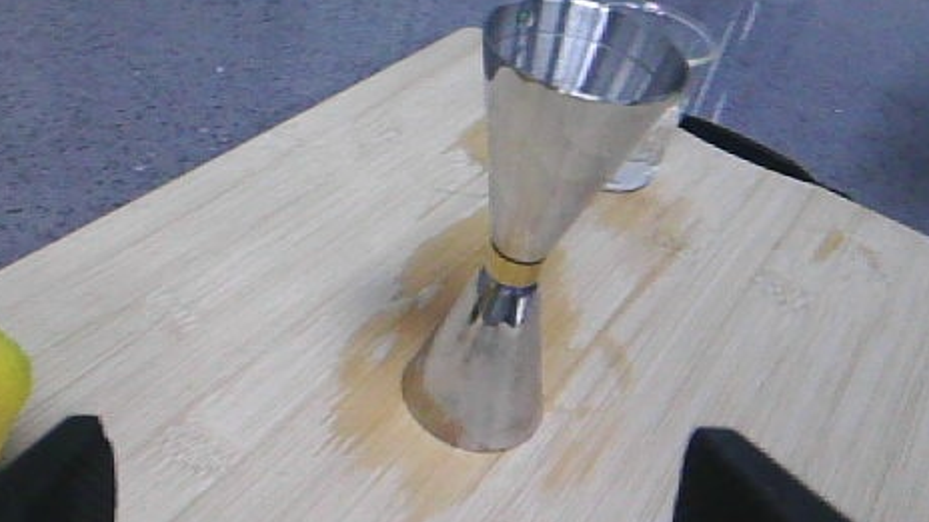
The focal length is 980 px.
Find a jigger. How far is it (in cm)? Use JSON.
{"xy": [583, 71], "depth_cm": 23.4}
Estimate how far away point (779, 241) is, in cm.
37.7
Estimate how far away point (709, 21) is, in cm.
57.9
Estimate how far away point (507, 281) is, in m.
0.248
